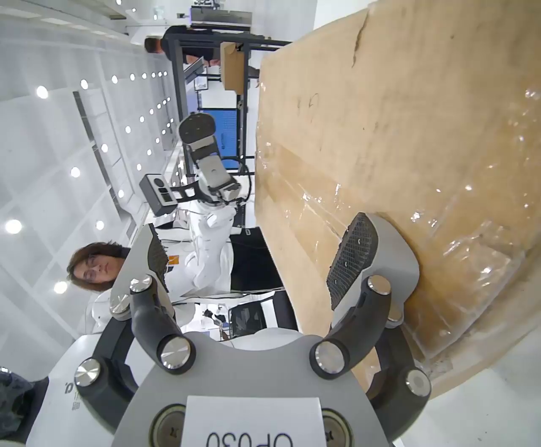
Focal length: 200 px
How far into the scene is the spot at (201, 131), counting from the camera? Tell me briefly.
Roughly 30.5 centimetres from the viewpoint.

What's the camera's distance to the spot at (244, 69)? Tell me briefly.
Roughly 110.1 centimetres.

So how far is the spot at (174, 247) from the spot at (201, 131)? Tell me briefly.
Around 76.9 centimetres.

Which object has the greater depth, the spot at (71, 392) or the spot at (34, 195)? Tell me briefly.
The spot at (34, 195) is farther.

